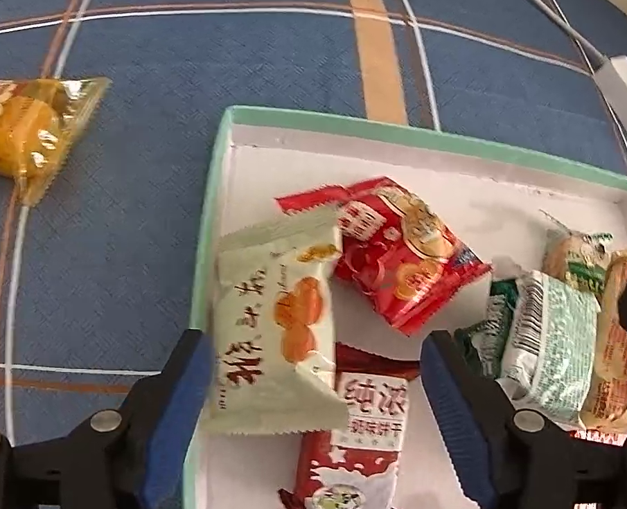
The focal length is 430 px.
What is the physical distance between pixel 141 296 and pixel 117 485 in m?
0.134

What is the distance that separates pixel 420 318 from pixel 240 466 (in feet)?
0.334

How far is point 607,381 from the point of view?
0.172 meters

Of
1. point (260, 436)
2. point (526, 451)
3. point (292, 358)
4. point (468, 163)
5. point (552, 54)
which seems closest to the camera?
point (526, 451)

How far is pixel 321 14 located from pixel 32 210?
0.729 feet

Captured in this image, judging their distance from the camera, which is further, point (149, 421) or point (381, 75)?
point (381, 75)

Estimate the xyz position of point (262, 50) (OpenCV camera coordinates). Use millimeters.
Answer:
(-32, -126, 241)

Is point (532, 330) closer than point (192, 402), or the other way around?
point (192, 402)

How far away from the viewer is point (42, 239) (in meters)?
0.185

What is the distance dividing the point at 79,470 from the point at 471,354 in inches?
6.72

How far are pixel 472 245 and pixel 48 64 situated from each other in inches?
11.11

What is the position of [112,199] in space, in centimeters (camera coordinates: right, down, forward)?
(-10.2, -2.7, 19.8)

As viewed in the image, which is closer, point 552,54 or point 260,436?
point 260,436

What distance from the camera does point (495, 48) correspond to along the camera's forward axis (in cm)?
28.6

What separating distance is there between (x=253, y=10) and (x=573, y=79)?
276 mm

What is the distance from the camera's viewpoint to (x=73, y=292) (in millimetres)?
181

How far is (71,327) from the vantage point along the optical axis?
0.580ft

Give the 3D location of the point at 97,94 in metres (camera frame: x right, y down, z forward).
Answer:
(-0.110, -0.080, 0.184)

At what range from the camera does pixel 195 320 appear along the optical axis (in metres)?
0.161

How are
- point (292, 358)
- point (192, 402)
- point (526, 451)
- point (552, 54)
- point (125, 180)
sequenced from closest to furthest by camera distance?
point (526, 451) < point (192, 402) < point (292, 358) < point (125, 180) < point (552, 54)

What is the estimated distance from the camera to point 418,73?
25.8cm

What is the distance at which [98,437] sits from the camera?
0.070 meters

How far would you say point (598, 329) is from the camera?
18.1cm
